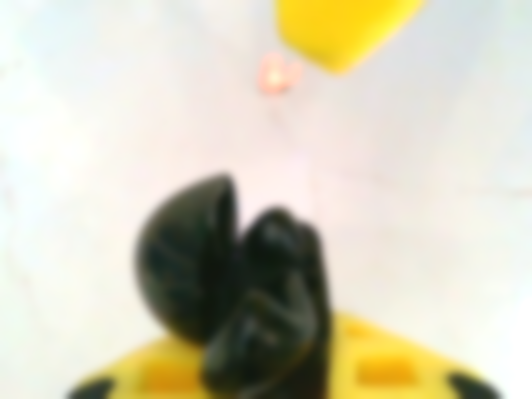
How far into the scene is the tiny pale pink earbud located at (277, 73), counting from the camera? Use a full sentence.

From where the picture was taken, the tiny pale pink earbud located at (277, 73) is about 24.5 centimetres away.

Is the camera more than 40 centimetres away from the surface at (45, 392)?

no

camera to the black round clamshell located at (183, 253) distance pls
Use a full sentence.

The estimated depth of the black round clamshell located at (183, 253) from the camera is 6.6 centimetres.

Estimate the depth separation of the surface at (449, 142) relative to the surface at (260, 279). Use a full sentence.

How much farther the surface at (449, 142) is than the surface at (260, 279) from the camera: 13.5 centimetres.

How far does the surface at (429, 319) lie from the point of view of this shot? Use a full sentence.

Looking through the camera, the surface at (429, 319) is about 16.5 centimetres away.

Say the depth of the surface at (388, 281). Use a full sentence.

The surface at (388, 281) lies at roughly 17.6 centimetres from the camera.

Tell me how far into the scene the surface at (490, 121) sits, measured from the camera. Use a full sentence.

The surface at (490, 121) lies at roughly 22.3 centimetres from the camera.

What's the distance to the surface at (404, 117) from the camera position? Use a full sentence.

From where the picture was taken, the surface at (404, 117) is about 23.1 centimetres away.

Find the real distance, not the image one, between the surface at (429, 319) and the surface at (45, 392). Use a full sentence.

From the surface at (429, 319) to the surface at (45, 392) it is 16.8 centimetres.

